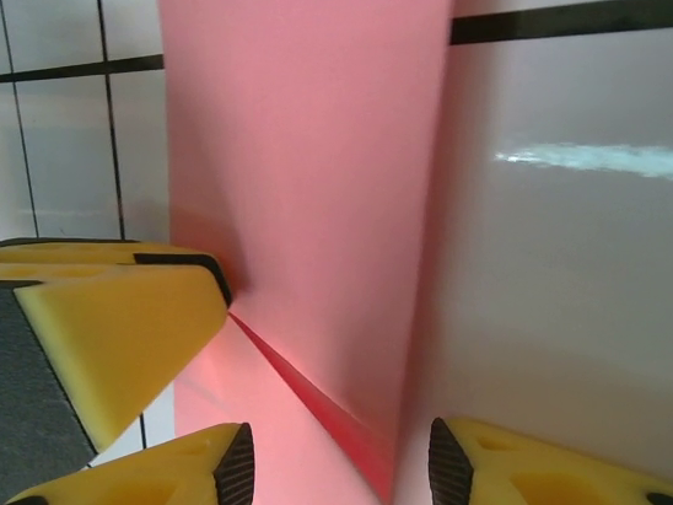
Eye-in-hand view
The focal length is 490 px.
i need the depth for the spot at pixel x=114, y=353
Report lengths in centimetres. Just the number.
Answer:
9.4
Quick one: depth of the spot at pixel x=113, y=307 in centimetres? Just the number.
Answer:
9.6
What depth would a depth sensor at the camera report for the spot at pixel x=182, y=39 in centimetres? Just the number.
Answer:
12.8
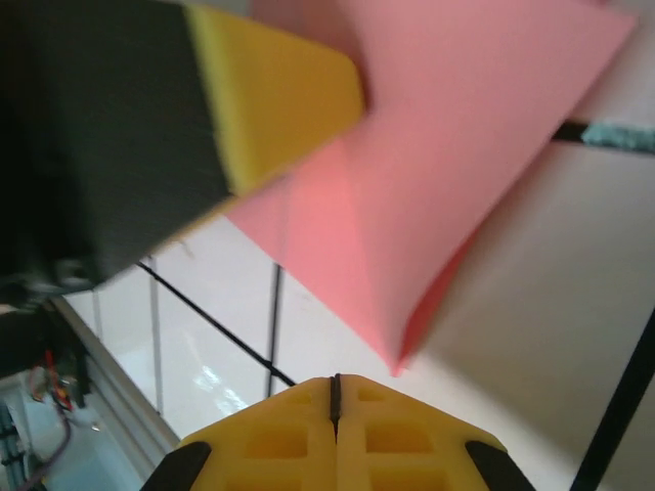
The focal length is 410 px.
i need the depth for the spot at pixel x=347, y=427
Report lengths in centimetres. Just the number.
Answer:
6.7
Quick one: depth of the spot at pixel x=653, y=148 in centimetres? Just the number.
Answer:
6.7
What depth would a depth sensor at the camera report for the spot at pixel x=204, y=342 in centimetres? Just the number.
Answer:
19.3
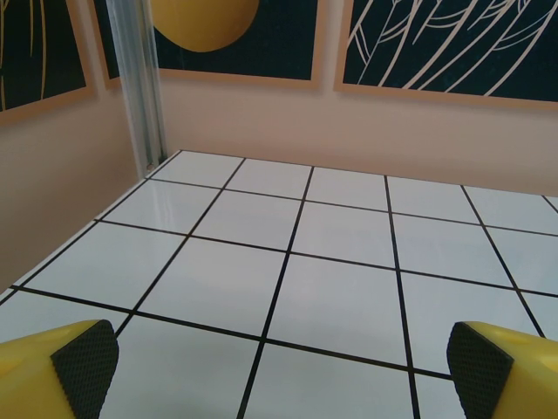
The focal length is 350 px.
i need the depth for the spot at pixel x=61, y=292
Report lengths in centimetres. Just the number.
Answer:
27.0
Quick one: depth of the spot at pixel x=453, y=173 in centimetres? Just the number.
Answer:
47.0
What depth would a depth sensor at the camera report for the spot at pixel x=360, y=301 in centimetres? Just the number.
Answer:
27.5
